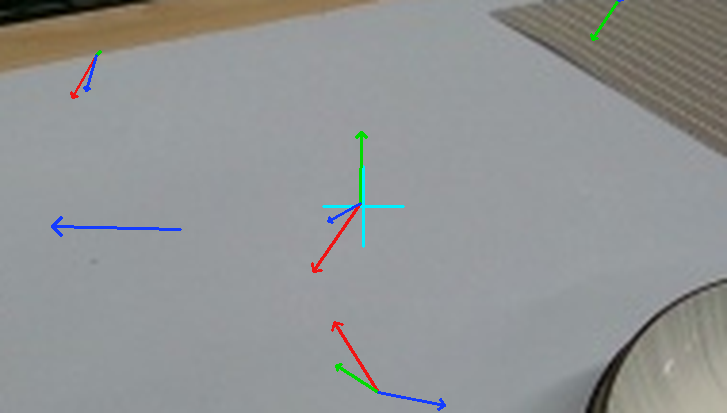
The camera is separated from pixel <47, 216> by 30 cm.
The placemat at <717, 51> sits 47 cm from the camera.
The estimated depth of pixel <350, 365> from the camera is 26 cm.
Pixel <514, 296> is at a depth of 29 cm.
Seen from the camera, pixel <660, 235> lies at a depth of 33 cm.
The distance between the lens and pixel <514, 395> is 25 cm.
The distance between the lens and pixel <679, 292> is 30 cm.
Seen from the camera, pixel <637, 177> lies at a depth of 36 cm.
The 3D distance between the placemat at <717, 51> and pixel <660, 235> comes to 19 cm.
